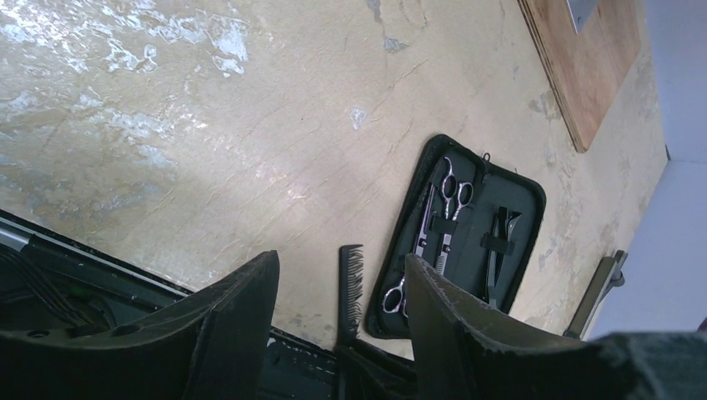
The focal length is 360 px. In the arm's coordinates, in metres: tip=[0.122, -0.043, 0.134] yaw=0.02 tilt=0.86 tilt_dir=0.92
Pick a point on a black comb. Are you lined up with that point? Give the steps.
Black comb: at (349, 252)
Spot straight below the gripper: (237, 206)
Offset right in the image ≈ 0.097 m
Offset up in the image ≈ -0.054 m
Image right, in the arm's axes = (cos(yaw), sin(yaw)) = (cos(0.02), sin(0.02)) = (1.000, 0.020)
Image up, in the arm's axes = (-sin(yaw), cos(yaw)) = (-0.020, 1.000)
Move = offset right × image right + offset up × image up = 0.097 × (1.000, 0.020) + (-0.054) × (-0.020, 1.000) = (0.098, -0.052) m
Goal = tip + move = (0.122, -0.043) + (0.098, -0.052) = (0.220, -0.095) m
Length of the move = √(0.098² + (-0.052)²) = 0.111 m
Lined up (within 0.02 m)? 0.111 ≥ 0.02, so no
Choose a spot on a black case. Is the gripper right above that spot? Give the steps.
Black case: at (507, 189)
Spot straight below the gripper: (237, 206)
Offset right in the image ≈ 0.307 m
Offset up in the image ≈ -0.014 m (measured parallel to the ground, though from here the point appears above the landing spot)
Image right, in the arm's axes = (cos(yaw), sin(yaw)) = (cos(0.02), sin(0.02)) = (1.000, 0.020)
Image up, in the arm's axes = (-sin(yaw), cos(yaw)) = (-0.020, 1.000)
Move = offset right × image right + offset up × image up = 0.307 × (1.000, 0.020) + (-0.014) × (-0.020, 1.000) = (0.307, -0.008) m
Goal = tip + move = (0.122, -0.043) + (0.307, -0.008) = (0.429, -0.051) m
Length of the move = √(0.307² + (-0.008)²) = 0.307 m
Lined up (within 0.02 m)? 0.307 ≥ 0.02, so no
